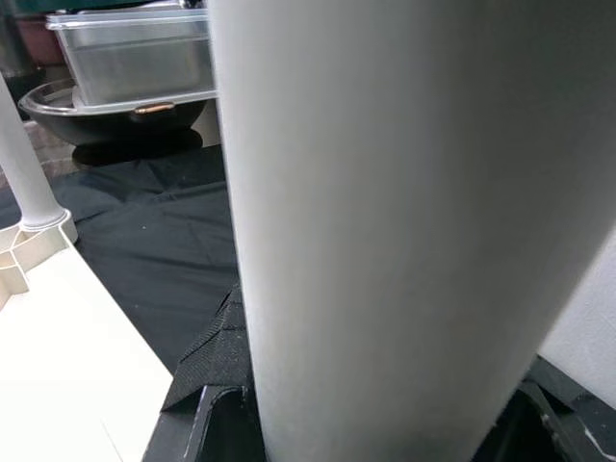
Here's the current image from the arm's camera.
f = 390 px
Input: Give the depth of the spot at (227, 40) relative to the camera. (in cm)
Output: I'd estimate 4.1 cm.
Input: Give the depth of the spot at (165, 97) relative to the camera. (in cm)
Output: I'd estimate 62.7 cm.
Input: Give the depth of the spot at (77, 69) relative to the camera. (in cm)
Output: I'd estimate 57.0 cm.
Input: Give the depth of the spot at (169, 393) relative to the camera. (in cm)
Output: I'd estimate 6.3 cm.
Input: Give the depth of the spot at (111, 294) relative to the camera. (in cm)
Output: I'd estimate 37.3 cm.
